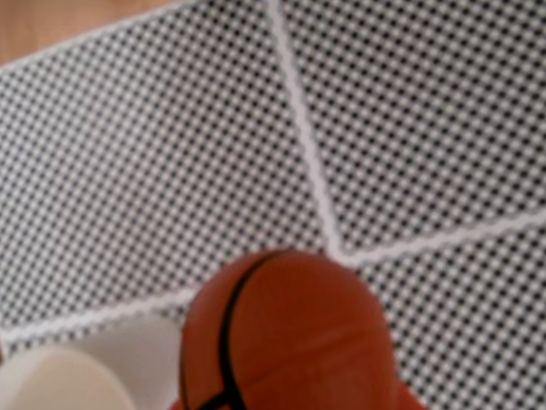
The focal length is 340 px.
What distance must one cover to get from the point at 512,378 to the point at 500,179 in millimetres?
126

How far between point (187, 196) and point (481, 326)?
209 millimetres

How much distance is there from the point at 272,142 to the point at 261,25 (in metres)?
0.076

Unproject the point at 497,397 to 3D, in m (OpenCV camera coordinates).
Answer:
(0.143, 0.122, 0.216)

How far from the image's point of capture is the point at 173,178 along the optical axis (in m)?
0.238

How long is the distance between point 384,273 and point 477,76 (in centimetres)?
13.5

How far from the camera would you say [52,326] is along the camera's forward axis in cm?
25.4

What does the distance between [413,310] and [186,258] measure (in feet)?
0.509

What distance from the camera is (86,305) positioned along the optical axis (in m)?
0.250

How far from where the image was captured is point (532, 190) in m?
0.208

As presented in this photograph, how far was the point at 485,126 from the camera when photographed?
8.21 inches

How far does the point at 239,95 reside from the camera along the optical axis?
228mm

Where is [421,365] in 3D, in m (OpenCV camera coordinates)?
(0.096, 0.103, 0.221)

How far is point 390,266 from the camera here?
0.221 m

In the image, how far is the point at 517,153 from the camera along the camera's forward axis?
0.208 metres

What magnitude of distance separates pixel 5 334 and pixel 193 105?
225 mm

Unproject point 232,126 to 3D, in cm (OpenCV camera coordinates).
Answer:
(-2.7, -5.4, 23.0)

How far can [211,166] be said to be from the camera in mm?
234
